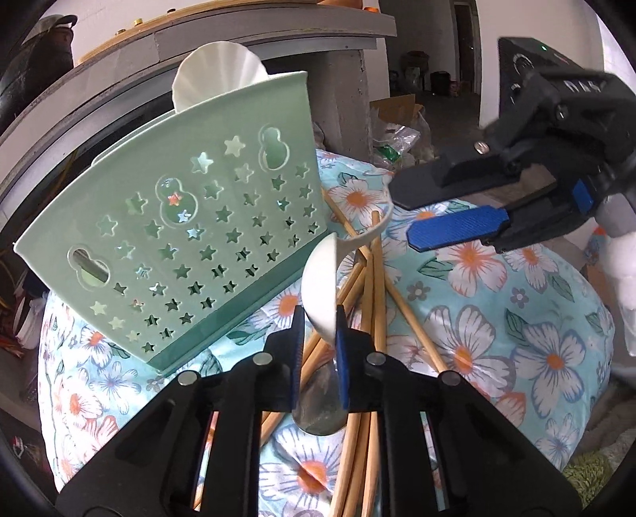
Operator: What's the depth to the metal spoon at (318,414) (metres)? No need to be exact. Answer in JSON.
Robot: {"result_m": 0.11}
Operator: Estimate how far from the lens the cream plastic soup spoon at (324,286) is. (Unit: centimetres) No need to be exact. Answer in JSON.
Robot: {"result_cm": 10}
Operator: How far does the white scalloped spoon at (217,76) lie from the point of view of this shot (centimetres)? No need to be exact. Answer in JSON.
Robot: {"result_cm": 12}
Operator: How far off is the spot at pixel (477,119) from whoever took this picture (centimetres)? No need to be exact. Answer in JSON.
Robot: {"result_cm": 208}
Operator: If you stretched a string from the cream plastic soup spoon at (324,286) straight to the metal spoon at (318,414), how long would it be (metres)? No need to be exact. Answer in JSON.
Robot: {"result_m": 0.07}
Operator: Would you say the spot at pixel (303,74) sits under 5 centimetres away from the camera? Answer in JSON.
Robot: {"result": false}
